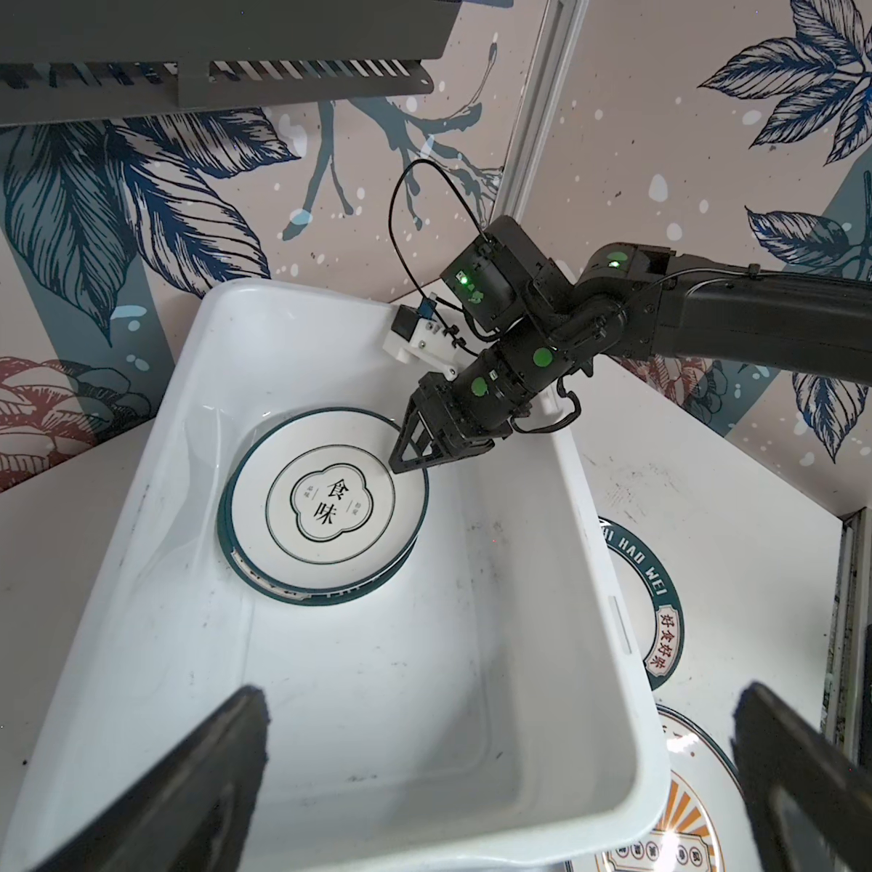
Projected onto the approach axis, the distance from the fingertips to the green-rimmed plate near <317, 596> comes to 25.2 centimetres.
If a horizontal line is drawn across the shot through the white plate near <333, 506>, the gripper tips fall below it.
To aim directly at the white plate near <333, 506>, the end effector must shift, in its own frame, down.
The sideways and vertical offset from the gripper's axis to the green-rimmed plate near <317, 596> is 14.9 centimetres left and 22.0 centimetres down.
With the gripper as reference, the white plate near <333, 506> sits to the left.
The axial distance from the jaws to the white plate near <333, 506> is 33.8 centimetres.
